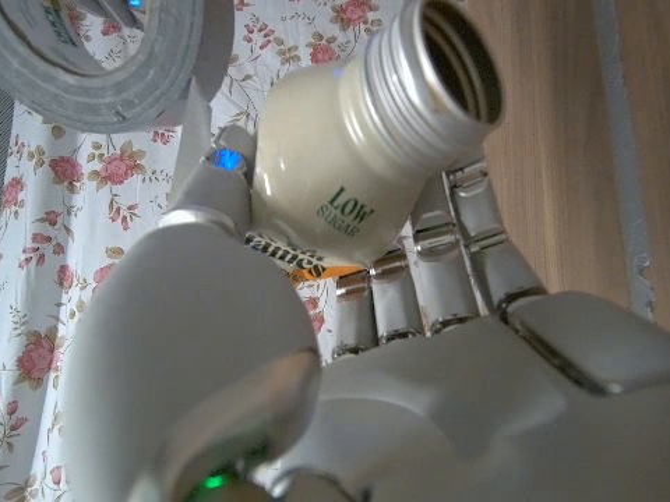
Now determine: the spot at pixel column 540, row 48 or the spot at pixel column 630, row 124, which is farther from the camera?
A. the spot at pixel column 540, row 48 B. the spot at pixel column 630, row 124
A.
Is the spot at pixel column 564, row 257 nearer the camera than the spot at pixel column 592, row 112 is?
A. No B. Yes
A.
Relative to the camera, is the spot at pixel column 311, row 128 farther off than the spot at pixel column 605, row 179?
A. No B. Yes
A.
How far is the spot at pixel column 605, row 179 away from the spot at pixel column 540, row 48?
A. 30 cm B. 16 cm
B.
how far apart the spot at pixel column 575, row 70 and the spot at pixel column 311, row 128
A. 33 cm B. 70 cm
A.
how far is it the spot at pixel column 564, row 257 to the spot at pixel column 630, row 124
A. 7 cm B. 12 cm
B.
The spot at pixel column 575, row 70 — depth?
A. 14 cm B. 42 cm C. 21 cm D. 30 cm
D.
